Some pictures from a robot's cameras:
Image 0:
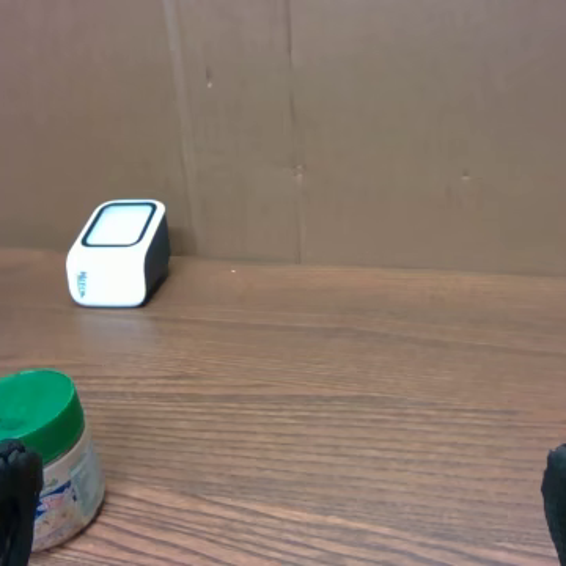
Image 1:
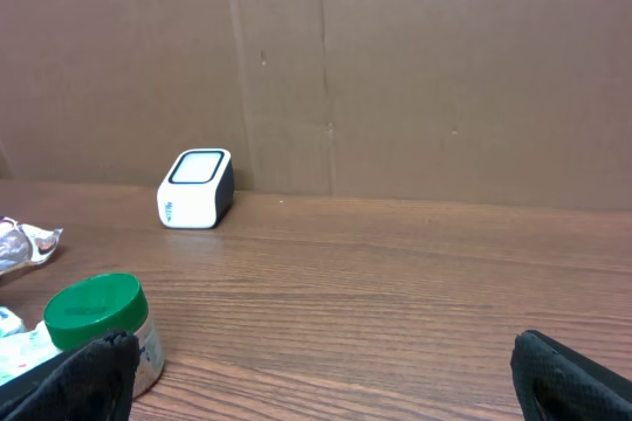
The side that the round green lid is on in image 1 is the left.
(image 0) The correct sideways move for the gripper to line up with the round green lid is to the left.
